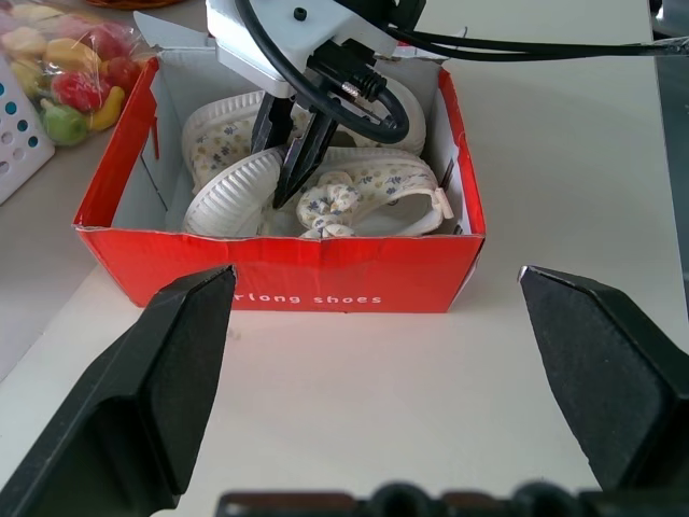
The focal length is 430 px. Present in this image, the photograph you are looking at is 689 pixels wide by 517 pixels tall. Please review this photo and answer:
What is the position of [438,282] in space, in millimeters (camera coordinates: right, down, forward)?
(51, 13, 231)

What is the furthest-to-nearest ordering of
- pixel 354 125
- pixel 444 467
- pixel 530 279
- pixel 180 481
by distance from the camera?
pixel 444 467, pixel 354 125, pixel 530 279, pixel 180 481

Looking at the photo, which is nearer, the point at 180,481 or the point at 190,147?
the point at 180,481

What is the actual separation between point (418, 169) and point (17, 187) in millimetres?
282

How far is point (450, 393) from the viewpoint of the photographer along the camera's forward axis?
0.237 metres

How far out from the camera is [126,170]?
0.236m

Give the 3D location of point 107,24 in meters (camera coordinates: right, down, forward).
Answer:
(-0.202, -0.200, 0.357)

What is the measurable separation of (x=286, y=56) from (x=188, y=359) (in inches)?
5.33

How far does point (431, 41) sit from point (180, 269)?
182 millimetres

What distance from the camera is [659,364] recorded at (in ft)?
0.202

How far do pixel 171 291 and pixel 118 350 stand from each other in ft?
0.054

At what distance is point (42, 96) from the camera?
0.313m

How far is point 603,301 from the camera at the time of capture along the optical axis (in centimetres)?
7.3

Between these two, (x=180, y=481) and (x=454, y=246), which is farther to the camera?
(x=454, y=246)

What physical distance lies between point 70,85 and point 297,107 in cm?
18.3

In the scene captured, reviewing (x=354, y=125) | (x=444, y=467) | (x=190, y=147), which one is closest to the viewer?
(x=354, y=125)

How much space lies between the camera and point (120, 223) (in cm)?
23.1

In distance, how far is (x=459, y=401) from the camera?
23.5 cm

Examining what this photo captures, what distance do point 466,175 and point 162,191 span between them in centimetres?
19.4

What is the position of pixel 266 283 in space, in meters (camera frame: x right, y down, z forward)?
(-0.042, 0.013, 0.229)

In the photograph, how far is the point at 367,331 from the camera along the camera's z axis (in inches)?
10.06

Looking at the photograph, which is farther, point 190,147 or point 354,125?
point 190,147

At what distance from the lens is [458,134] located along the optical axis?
0.820ft
